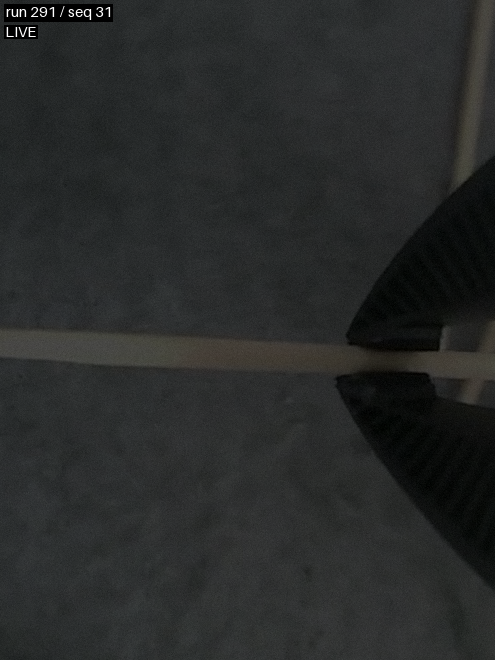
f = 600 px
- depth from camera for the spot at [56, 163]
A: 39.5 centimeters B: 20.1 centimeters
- B: 20.1 centimeters
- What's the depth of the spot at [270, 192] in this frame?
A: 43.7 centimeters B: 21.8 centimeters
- B: 21.8 centimeters
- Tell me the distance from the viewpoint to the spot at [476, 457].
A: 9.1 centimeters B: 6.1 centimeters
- A: 9.1 centimeters
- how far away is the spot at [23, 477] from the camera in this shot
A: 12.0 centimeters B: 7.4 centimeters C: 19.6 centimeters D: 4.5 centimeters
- C: 19.6 centimeters
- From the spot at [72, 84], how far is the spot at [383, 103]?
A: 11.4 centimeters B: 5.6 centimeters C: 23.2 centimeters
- A: 11.4 centimeters
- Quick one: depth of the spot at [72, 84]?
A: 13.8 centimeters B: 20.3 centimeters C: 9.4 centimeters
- B: 20.3 centimeters
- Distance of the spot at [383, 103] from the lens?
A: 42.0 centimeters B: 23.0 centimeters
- B: 23.0 centimeters
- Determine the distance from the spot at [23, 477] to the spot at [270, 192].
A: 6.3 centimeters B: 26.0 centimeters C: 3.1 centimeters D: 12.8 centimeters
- D: 12.8 centimeters
